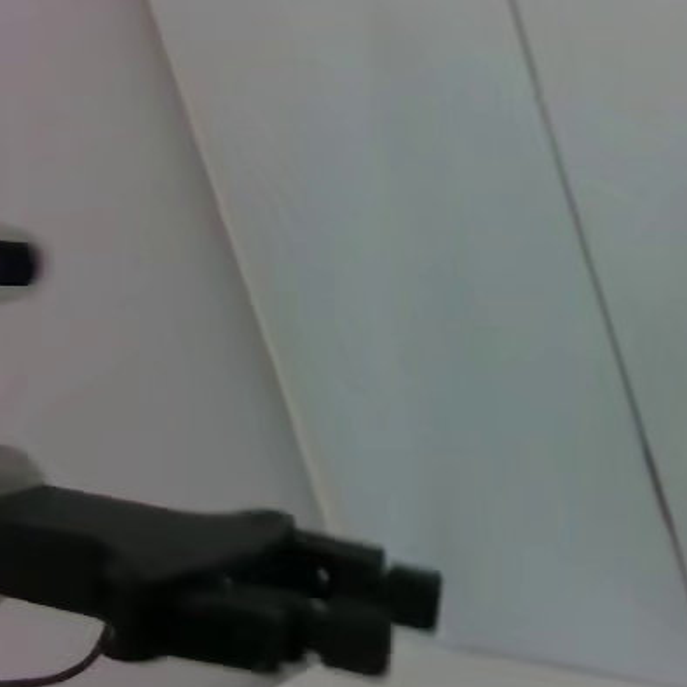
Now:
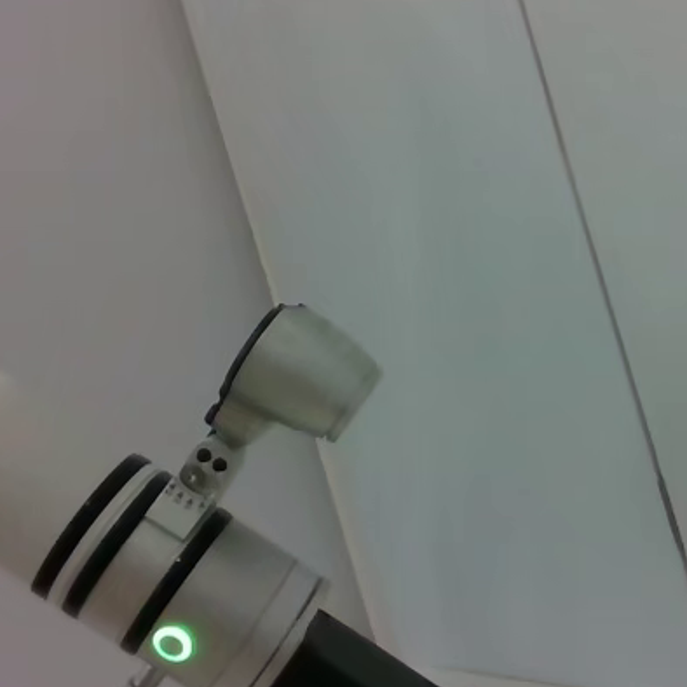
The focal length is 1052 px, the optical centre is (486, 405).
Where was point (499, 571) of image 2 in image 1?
[477, 541]
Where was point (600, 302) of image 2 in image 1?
[578, 258]
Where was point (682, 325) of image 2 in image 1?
[667, 284]
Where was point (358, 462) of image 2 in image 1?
[327, 426]
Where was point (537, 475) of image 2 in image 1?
[514, 442]
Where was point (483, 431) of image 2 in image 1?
[457, 396]
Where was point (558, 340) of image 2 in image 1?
[534, 300]
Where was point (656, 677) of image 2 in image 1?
[643, 655]
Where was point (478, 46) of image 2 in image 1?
out of view
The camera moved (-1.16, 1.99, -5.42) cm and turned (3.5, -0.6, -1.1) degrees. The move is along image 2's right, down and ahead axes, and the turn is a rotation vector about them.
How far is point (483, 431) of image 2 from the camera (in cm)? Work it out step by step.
Same point in image 1: (457, 396)
Lens distortion: small
With the camera's turn undone = (457, 396) rotated by (-3.5, 0.6, 1.1) degrees = (468, 460)
Parallax in y = 460 − 431 = 29 px
Pixels from centre = 460 − 405 = 55 px
Depth = (focal length × move down − pixels from centre × move ahead) / parallax = (1052 × 1.99 − 55 × (-5.42)) / 29 = (2093.48 − (-298.1)) / 29 = 2391.58 / 29 = 82.5 cm
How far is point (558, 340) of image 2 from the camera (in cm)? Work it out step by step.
Same point in image 1: (534, 300)
Lens distortion: small
With the camera's turn undone = (534, 300) rotated by (-3.5, 0.6, 1.1) degrees = (546, 366)
Parallax in y = 366 − 340 = 26 px
Pixels from centre = 366 − 405 = -39 px
Depth = (focal length × move down − pixels from centre × move ahead) / parallax = (1052 × 1.99 − (-39) × (-5.42)) / 26 = (2093.48 − 211.38) / 26 = 1882.1 / 26 = 72.4 cm
